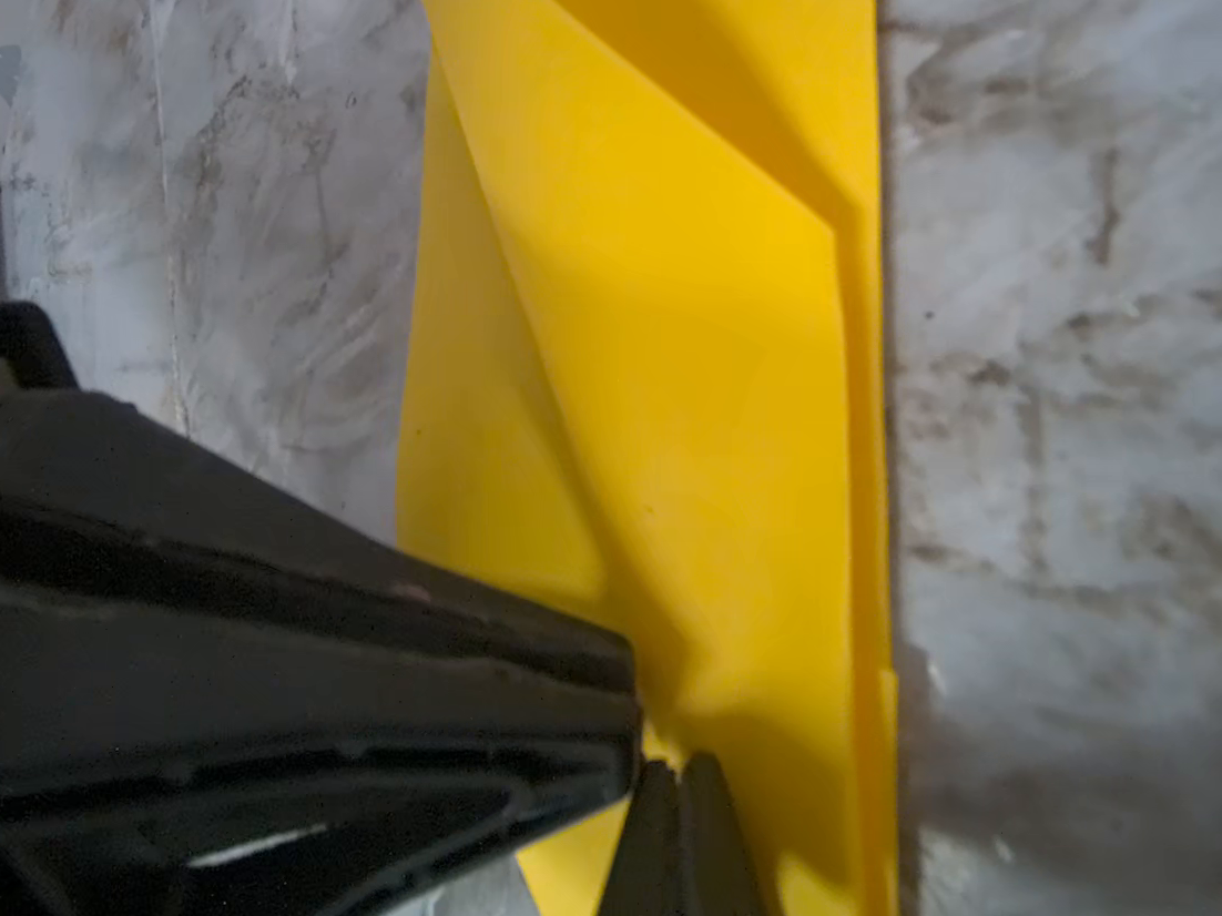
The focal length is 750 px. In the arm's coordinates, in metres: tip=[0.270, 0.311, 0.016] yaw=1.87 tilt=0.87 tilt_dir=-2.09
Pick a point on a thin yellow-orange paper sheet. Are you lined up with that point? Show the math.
Thin yellow-orange paper sheet: pixel (641, 411)
Where the gripper would land if lowered vertically: (698, 783)
Gap right in the image ~ -0.007 m
Gap up in the image ~ 0.046 m
Image right, in the arm's axes = (cos(yaw), sin(yaw)) = (cos(1.87), sin(1.87)) = (-0.295, 0.956)
Image up, in the arm's axes = (-sin(yaw), cos(yaw)) = (-0.956, -0.295)
Move = gap right * image right + gap up * image up = -0.007 * (-0.295, 0.956) + 0.046 * (-0.956, -0.295) = (-0.042, -0.020) m
Target = tip + move = (0.270, 0.311) + (-0.042, -0.020) = (0.228, 0.291) m
Length of the move = sqrt((-0.042)**2 + (-0.020)**2) = 0.047 m
Lined up (within 0.02 m)? 0.047 >= 0.02, so no
